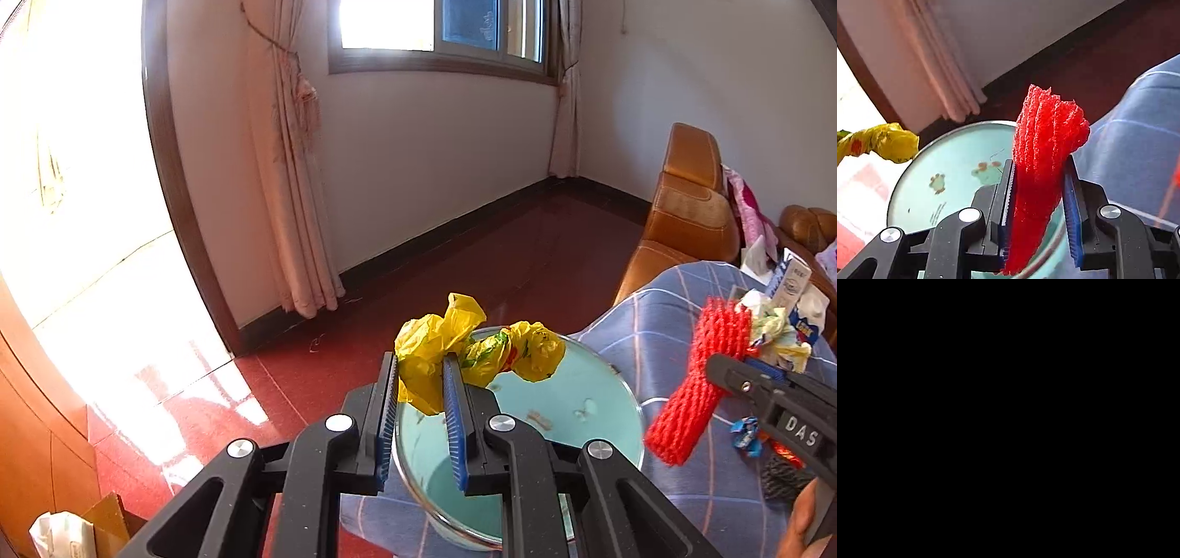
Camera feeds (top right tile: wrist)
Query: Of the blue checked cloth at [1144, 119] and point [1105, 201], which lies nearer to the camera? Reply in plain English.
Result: Point [1105, 201] is nearer.
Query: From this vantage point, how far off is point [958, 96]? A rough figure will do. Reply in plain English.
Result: Around 44 inches.
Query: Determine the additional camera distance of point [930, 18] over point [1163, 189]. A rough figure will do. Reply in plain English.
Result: It's 27 inches deeper.
